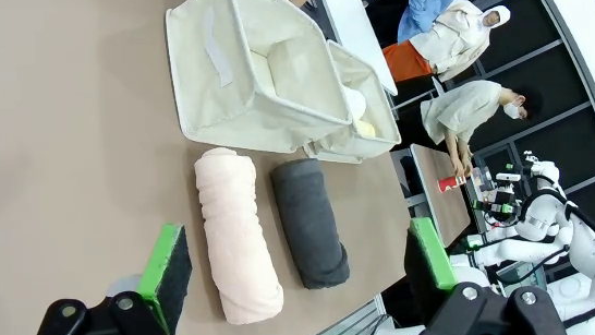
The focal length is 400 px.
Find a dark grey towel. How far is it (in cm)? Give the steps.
Position in the image: (310, 219)
Edge pixels: (291, 162), (328, 287)
Size in pixels = sqrt((328 - 291)^2 + (287 - 162)^2) = 130 px
Physical size: about 20.1 cm
Distance from the camera = focal length * physical size / size in pixels = 400 * 20.1 / 130 = 61.8 cm
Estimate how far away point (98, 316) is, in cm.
8.8
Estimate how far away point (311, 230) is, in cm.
57.8
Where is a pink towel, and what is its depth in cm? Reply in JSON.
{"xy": [237, 236], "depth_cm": 43.7}
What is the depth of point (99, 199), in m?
0.368
